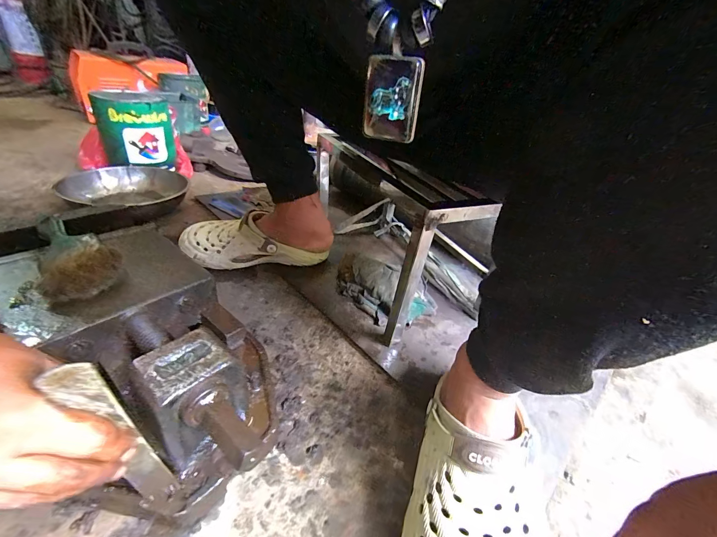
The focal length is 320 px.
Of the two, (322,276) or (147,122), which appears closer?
(322,276)

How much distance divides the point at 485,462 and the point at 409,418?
0.429 feet

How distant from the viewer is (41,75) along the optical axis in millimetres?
1750

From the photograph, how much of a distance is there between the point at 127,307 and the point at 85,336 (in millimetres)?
40

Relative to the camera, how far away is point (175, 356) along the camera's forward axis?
279mm

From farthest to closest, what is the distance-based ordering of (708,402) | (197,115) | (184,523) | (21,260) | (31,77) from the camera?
(31,77)
(197,115)
(708,402)
(21,260)
(184,523)

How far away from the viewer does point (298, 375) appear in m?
0.420

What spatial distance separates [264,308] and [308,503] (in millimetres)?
287

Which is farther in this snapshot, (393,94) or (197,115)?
(197,115)

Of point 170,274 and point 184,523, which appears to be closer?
point 184,523

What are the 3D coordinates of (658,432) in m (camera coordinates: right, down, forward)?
(0.393, 0.216, 0.420)

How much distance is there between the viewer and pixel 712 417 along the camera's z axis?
0.467 meters

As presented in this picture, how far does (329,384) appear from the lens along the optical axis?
1.377 feet

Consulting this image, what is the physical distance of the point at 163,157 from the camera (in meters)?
0.857

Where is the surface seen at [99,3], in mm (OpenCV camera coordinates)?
(-1133, -1158, 1401)

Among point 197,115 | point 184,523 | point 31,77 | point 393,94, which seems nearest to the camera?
point 393,94

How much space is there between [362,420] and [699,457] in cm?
41.4

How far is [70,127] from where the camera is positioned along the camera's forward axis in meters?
1.144

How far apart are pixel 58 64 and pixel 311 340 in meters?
1.715

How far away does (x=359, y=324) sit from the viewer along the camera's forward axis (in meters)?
0.507

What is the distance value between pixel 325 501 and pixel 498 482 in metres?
0.162

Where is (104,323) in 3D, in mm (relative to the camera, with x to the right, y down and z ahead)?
(-247, 53, 312)

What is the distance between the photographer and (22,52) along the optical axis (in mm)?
1639
